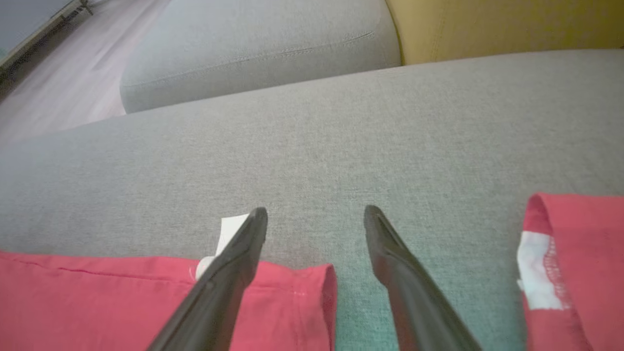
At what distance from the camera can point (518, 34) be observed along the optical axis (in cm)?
29.6

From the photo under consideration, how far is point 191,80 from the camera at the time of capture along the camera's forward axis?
423 mm

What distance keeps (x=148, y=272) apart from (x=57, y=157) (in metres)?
0.267

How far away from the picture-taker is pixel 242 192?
0.188 metres

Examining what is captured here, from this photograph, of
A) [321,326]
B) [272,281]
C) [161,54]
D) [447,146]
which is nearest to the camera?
[321,326]

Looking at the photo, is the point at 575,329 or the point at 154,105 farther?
the point at 154,105

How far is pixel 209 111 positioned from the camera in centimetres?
27.7

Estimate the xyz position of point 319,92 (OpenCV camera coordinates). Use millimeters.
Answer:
(7, -111, 259)

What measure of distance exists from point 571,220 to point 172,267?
0.218m

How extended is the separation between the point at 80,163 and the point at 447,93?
15.61 inches

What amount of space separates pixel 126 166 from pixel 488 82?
36.4cm

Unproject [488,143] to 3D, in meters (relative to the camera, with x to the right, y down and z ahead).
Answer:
(0.130, -0.039, 0.175)

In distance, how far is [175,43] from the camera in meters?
0.441

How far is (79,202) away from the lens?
0.225 m

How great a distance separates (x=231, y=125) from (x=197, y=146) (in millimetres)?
40

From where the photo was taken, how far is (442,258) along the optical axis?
13.7cm

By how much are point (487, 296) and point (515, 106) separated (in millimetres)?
165

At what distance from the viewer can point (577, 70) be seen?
0.710ft

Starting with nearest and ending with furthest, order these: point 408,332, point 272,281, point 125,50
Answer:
point 408,332 → point 272,281 → point 125,50

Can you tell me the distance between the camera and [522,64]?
0.770 ft

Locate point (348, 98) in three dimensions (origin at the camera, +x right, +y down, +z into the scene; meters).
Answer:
(0.036, -0.096, 0.239)

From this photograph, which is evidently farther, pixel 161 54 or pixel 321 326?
pixel 161 54

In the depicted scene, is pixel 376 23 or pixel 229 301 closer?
pixel 229 301
